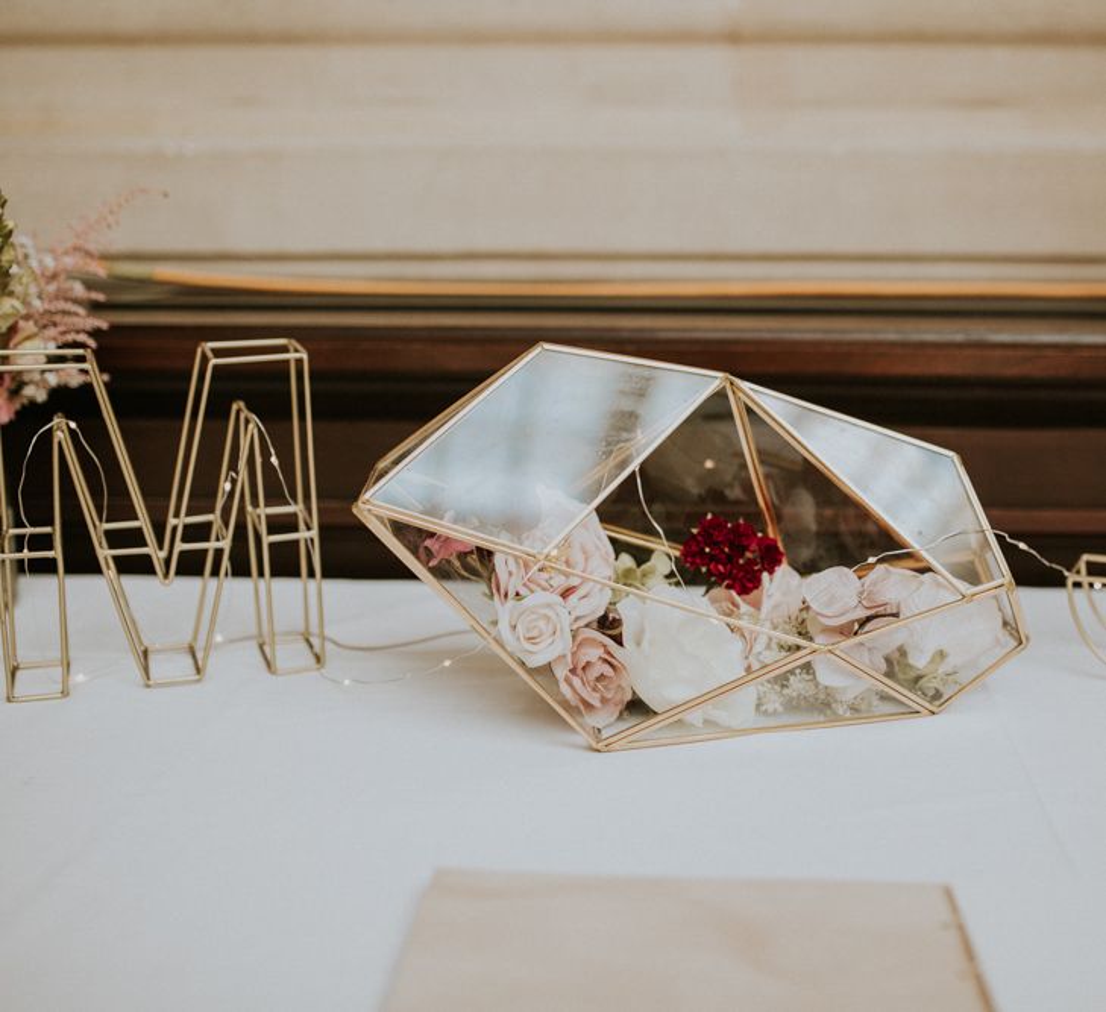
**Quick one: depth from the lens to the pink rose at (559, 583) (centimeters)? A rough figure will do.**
around 77 cm

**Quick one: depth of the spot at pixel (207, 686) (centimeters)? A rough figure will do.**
around 86 cm

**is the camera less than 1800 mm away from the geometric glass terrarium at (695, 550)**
yes

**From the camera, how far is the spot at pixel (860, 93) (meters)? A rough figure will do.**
around 1.03 m

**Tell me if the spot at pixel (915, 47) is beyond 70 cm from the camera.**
yes

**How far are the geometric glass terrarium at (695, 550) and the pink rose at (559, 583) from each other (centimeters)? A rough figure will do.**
around 7 cm

